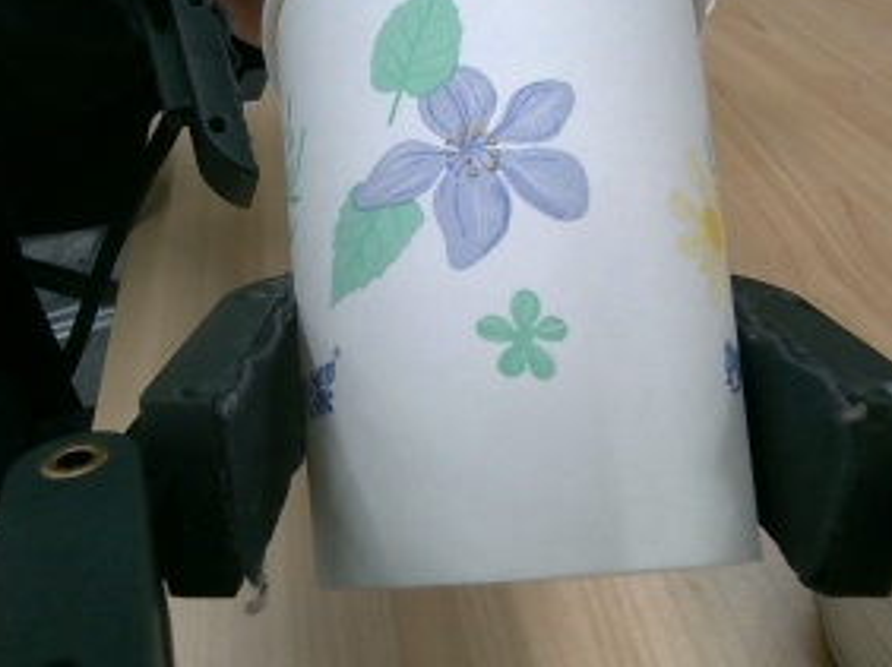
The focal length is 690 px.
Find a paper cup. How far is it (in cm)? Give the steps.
Location: (485, 30)
Edges: (294, 257), (720, 219)
Apparent size = sqrt((720 - 294)^2 + (257 - 219)^2) = 428 px
Physical size: about 5.1 cm
Distance = focal length * physical size / apparent size = 690 * 5.1 / 428 = 8.2 cm
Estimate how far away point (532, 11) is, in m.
0.076
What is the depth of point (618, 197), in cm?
7.3
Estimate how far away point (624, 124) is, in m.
0.076
